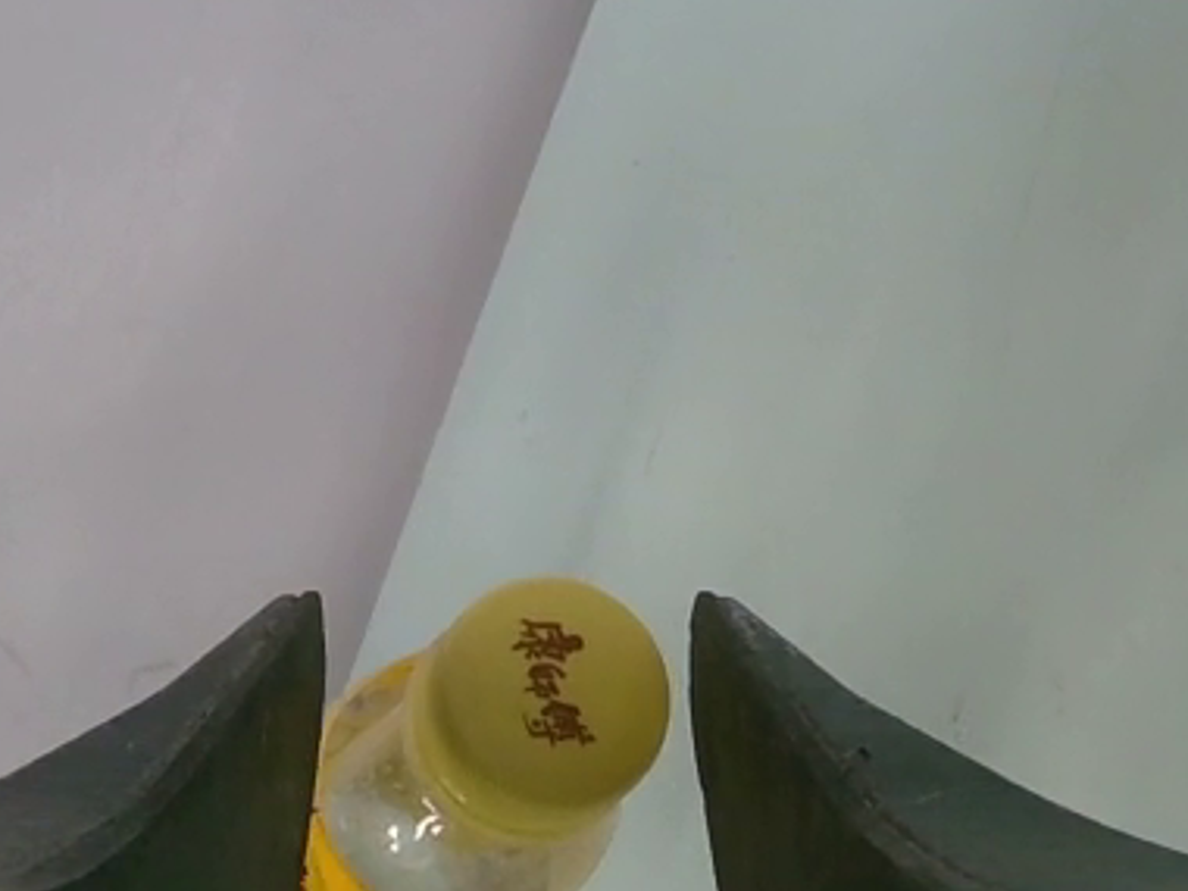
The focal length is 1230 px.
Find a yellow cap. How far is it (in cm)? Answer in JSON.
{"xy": [539, 698], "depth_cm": 14.9}
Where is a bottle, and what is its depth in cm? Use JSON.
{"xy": [483, 761], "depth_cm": 14.4}
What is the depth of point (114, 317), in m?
0.785
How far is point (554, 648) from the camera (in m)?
0.152
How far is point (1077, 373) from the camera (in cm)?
44.2
